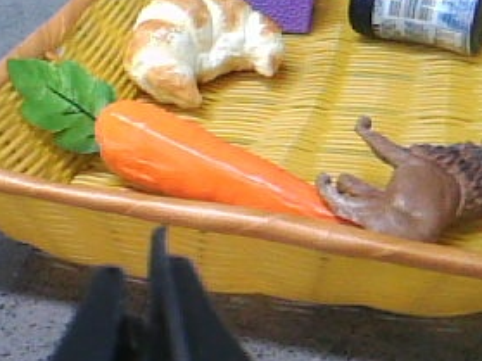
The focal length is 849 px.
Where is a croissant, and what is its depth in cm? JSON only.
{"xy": [195, 39], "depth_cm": 51.2}
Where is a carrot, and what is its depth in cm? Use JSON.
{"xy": [185, 154], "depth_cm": 40.3}
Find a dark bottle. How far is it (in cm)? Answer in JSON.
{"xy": [420, 4], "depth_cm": 52.5}
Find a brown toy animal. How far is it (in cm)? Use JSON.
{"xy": [427, 189], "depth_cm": 36.4}
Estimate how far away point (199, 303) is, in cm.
9.9
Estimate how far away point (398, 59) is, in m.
0.545
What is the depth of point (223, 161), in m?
0.396
